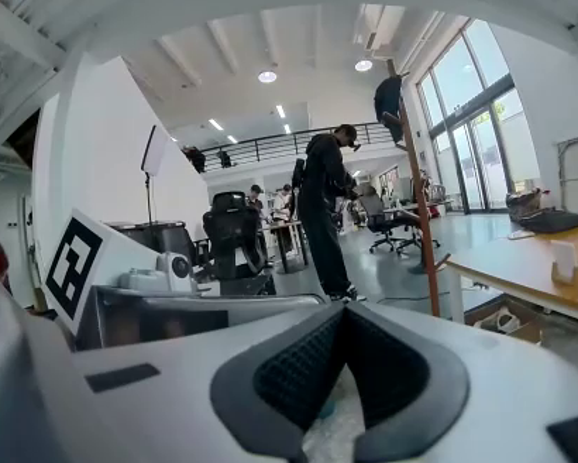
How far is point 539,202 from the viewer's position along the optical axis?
189.9 cm

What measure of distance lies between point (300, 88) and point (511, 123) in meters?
5.712

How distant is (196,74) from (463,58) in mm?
6965

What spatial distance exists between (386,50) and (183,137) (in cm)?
683.3

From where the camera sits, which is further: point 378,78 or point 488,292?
point 378,78

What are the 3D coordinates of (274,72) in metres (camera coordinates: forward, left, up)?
(5.299, 0.664, 4.541)

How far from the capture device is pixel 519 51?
1318 mm

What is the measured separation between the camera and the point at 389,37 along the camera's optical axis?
379.8cm

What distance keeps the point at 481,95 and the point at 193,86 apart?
25.112 feet

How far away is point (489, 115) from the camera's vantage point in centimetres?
272.2

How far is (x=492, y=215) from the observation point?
347.3 centimetres

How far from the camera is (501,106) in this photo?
239.5 centimetres

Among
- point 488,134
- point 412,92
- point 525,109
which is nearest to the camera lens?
point 525,109

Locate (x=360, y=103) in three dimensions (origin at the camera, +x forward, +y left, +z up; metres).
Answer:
(5.865, -2.159, 4.163)

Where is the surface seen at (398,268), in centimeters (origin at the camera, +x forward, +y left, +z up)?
(229.6, -126.6, -47.8)

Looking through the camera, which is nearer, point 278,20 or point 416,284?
point 416,284

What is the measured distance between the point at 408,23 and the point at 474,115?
2.966 meters

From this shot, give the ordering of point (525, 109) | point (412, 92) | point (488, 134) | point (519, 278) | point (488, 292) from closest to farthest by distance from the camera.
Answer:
point (519, 278) < point (488, 292) < point (525, 109) < point (488, 134) < point (412, 92)

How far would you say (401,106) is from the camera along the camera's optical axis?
67.6cm

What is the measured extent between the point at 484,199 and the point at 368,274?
4.080m

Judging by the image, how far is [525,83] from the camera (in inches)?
59.70

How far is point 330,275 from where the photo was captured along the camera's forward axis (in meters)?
1.801

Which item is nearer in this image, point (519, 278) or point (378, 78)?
point (519, 278)
